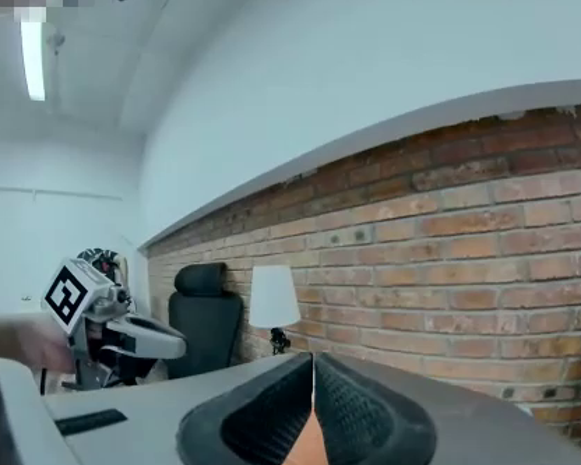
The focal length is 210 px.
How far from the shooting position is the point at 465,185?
0.398 metres

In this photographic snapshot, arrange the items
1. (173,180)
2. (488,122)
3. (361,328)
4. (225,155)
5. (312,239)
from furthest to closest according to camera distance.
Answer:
(173,180) > (225,155) > (312,239) > (361,328) > (488,122)

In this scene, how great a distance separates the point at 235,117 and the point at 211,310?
90.5 cm

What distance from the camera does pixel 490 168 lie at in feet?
1.170

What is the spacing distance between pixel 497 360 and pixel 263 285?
650 mm

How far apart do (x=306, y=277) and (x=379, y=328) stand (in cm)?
29.7

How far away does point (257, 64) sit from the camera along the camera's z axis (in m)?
0.807

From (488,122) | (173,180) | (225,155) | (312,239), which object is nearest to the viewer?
(488,122)

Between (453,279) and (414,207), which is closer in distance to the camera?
(453,279)

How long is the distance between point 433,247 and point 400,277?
0.115 meters

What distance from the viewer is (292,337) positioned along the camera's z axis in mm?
736

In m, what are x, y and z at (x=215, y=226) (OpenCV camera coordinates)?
(-0.433, -0.035, 1.201)

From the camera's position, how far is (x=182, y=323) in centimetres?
104.5

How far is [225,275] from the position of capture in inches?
41.95

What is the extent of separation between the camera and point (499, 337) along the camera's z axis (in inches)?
12.02

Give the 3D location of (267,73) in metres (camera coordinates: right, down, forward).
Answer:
(-0.103, -0.635, 0.745)

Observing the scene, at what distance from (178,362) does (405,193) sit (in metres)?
1.324

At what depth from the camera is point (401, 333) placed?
1.548ft

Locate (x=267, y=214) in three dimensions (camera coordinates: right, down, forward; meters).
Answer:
(-0.097, -0.076, 0.883)

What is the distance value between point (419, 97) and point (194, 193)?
3.547 feet

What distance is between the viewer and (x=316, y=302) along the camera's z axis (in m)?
0.676

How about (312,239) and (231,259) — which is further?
(231,259)

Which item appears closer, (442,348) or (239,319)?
(442,348)
